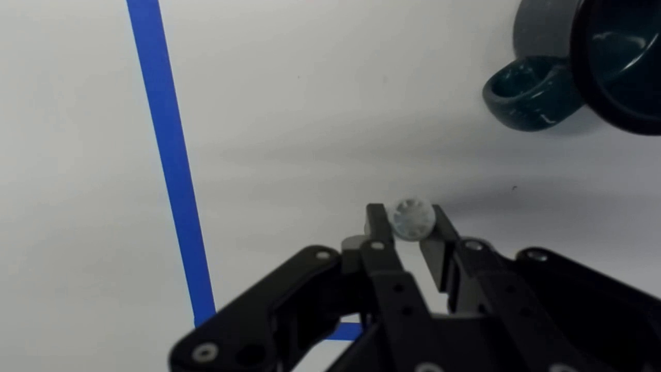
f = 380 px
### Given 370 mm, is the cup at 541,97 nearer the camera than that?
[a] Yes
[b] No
a

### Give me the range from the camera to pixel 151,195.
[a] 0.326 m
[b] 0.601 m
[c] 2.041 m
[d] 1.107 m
a

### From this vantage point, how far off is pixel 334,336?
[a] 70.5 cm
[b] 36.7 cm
b

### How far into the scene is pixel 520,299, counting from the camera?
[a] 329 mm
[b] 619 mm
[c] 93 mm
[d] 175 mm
c

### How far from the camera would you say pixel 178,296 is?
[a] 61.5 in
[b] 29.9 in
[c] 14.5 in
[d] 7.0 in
c

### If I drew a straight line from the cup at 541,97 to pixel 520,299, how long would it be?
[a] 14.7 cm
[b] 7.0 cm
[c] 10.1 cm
a

